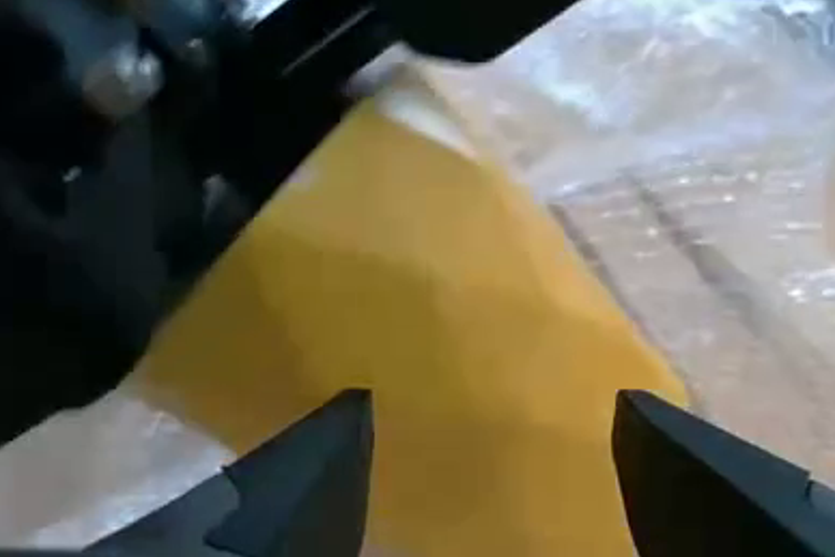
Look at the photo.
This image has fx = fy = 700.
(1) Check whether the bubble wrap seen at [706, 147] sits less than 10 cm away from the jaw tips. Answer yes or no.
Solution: No
